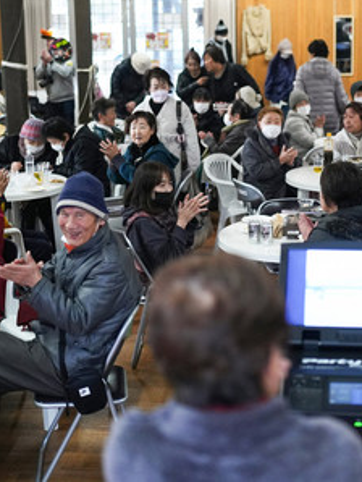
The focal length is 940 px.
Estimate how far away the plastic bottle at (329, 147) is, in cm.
779.9
